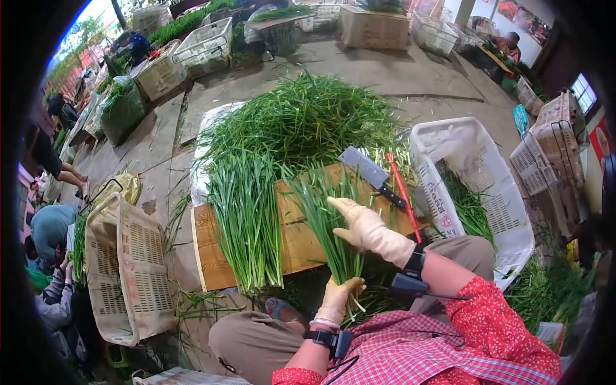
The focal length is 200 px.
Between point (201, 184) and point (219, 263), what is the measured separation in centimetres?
52.2

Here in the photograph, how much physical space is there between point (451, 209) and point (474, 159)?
0.547 metres

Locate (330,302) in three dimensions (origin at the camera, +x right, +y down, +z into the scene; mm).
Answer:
(28, 234, 411)

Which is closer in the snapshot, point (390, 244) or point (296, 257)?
point (390, 244)

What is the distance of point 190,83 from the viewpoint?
1365mm

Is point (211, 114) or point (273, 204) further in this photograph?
point (211, 114)

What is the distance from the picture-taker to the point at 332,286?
0.451m

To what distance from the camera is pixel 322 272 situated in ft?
2.285

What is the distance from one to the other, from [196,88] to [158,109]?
1.441 feet

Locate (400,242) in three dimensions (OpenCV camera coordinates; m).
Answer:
(0.159, 0.082, 0.351)

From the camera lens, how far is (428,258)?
1.031 feet

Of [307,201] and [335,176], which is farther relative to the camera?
[335,176]

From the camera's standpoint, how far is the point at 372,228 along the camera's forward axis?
392mm

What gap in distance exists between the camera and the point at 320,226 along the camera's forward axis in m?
0.507

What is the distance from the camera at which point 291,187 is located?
0.579 metres

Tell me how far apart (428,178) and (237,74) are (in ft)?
5.644

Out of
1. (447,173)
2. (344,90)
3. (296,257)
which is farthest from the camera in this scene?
(447,173)

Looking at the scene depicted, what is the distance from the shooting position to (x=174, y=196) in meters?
0.936

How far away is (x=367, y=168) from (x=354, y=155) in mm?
67

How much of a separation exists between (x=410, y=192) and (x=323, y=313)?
47.9 centimetres

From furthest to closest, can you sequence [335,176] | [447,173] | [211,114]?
[211,114]
[447,173]
[335,176]

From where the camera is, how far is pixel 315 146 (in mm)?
794

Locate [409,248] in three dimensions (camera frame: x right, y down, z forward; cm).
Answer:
(17.3, 9.0, 33.6)
